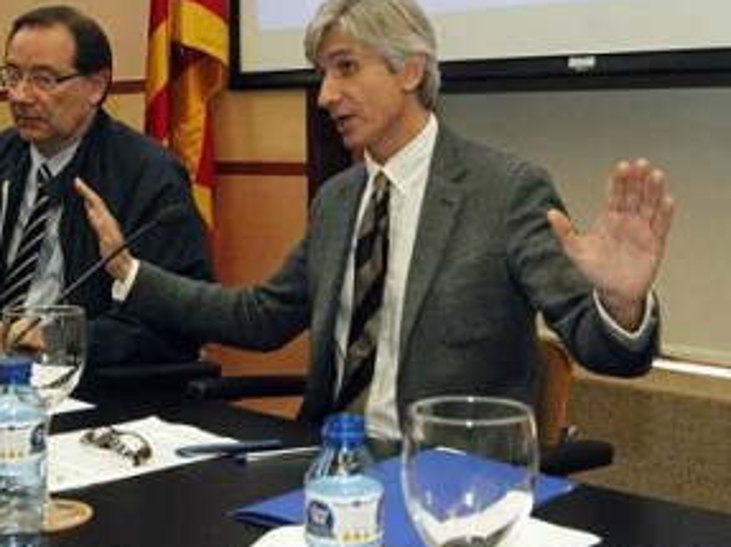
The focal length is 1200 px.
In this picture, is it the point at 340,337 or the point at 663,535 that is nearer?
the point at 663,535

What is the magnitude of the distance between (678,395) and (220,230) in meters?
1.86

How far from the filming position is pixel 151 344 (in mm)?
2455

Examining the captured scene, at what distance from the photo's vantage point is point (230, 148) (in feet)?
13.1

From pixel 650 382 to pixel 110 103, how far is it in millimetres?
2453

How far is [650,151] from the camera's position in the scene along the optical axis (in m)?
2.97

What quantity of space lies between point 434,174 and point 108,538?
110 centimetres

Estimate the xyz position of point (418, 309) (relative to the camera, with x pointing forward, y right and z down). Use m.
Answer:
(2.12, 0.09, 0.06)

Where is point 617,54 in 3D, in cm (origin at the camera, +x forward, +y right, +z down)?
(274, 58, -51)

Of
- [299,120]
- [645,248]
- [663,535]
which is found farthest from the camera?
[299,120]

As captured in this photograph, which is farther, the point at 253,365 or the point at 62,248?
the point at 253,365

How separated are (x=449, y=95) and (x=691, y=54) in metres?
0.92

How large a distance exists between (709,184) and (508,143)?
648 millimetres

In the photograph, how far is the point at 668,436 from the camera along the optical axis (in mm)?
2769

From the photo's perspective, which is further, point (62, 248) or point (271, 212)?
point (271, 212)

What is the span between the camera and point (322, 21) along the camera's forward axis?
2254 mm

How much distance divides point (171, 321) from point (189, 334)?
115mm

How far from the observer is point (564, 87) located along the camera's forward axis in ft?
10.1

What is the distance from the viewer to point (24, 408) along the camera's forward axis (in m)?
1.24

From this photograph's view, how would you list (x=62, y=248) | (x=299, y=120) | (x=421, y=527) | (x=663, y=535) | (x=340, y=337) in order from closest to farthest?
1. (x=421, y=527)
2. (x=663, y=535)
3. (x=340, y=337)
4. (x=62, y=248)
5. (x=299, y=120)

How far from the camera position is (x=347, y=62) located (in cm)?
223

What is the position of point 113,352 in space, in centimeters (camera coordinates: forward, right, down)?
(239, -47, 15)

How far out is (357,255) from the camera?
225cm
